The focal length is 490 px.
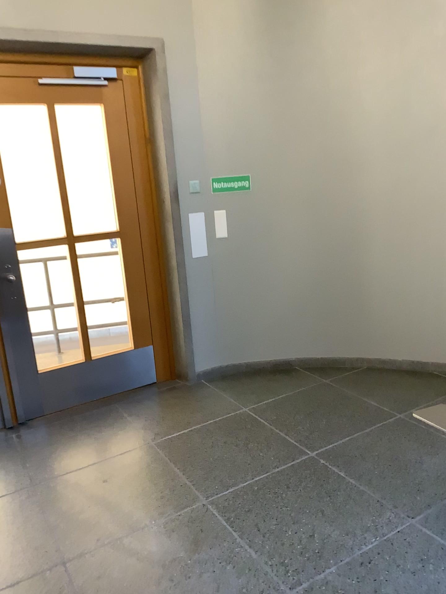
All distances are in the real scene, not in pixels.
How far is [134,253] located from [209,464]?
1648mm

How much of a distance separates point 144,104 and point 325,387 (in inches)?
93.7

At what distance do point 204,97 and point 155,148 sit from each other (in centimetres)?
52

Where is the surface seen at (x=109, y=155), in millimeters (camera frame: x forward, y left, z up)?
(3426, 782, 937)

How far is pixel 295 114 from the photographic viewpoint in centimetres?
358

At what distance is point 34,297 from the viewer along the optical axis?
4320 millimetres

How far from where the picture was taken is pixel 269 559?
2049 millimetres

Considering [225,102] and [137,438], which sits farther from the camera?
[225,102]

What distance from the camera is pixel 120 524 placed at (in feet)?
7.59

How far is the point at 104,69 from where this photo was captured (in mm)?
3281

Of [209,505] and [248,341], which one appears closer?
[209,505]

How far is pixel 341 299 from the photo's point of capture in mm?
3863

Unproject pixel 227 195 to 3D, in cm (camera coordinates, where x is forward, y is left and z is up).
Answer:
(371, -4, 72)

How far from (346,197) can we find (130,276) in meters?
1.71

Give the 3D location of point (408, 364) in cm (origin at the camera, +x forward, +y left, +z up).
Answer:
(384, -145, -57)

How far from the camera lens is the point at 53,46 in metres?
3.02

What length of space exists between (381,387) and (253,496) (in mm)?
1519

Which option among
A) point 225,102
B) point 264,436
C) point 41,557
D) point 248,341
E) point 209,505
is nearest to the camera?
point 41,557

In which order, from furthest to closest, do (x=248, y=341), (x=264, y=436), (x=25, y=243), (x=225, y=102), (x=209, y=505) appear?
(x=248, y=341)
(x=225, y=102)
(x=25, y=243)
(x=264, y=436)
(x=209, y=505)

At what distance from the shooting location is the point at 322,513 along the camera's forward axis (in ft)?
7.54

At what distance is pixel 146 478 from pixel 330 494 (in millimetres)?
964

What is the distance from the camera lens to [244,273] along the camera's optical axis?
152 inches

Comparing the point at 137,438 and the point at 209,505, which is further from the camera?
the point at 137,438
